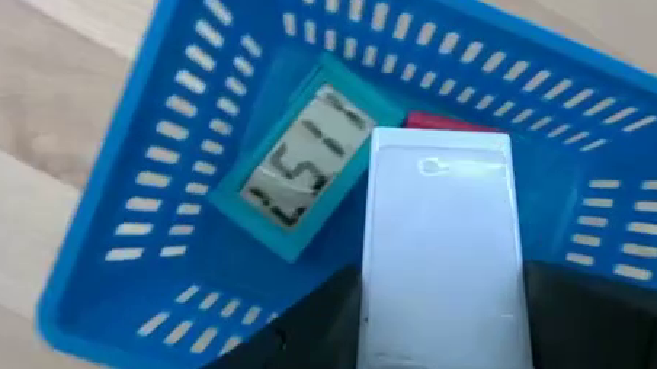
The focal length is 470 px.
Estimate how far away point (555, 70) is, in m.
0.128
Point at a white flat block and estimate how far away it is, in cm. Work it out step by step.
Location: (444, 236)
Opposite edges: (362, 264), (522, 266)
Apparent size = sqrt((522 - 362)^2 + (266 - 264)^2) = 160 px
Physical size ≈ 3.4 cm
Distance from the camera = focal length * physical size / apparent size = 470 * 3.4 / 160 = 10.0 cm
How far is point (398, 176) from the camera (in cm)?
11.0
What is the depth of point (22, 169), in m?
0.159
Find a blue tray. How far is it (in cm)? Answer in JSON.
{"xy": [128, 236], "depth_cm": 12.4}
